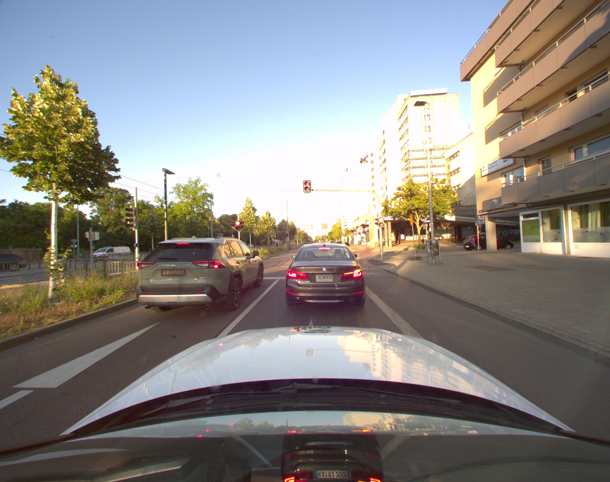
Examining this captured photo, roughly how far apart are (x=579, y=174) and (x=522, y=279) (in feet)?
22.5

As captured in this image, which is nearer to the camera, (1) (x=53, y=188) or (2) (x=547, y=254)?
(1) (x=53, y=188)

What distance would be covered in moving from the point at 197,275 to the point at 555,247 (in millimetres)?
17683

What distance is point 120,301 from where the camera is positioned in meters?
5.74

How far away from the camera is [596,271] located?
23.6 ft

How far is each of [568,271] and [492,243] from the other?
36.7 ft

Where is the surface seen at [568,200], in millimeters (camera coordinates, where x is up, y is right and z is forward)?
(2002, 13336, 11753)

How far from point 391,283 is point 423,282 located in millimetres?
970

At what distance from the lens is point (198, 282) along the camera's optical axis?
4.38 meters

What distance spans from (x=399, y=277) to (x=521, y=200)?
9.29 meters

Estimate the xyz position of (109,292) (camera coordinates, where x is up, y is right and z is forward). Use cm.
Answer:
(-149, -573, 654)

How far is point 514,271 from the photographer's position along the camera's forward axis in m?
8.20

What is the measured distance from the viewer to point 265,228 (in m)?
34.3

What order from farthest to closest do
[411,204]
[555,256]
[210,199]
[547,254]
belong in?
1. [210,199]
2. [411,204]
3. [547,254]
4. [555,256]

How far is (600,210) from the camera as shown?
35.6ft

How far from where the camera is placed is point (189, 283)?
4348 mm

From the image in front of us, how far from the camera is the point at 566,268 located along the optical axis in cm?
813

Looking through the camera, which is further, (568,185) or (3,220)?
(3,220)

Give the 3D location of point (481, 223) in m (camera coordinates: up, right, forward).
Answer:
(1.38, 14.83, 19.64)

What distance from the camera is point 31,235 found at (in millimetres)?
33487

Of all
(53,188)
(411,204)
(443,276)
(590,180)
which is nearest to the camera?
(53,188)

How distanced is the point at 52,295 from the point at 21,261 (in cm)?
1870

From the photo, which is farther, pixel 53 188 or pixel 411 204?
pixel 411 204
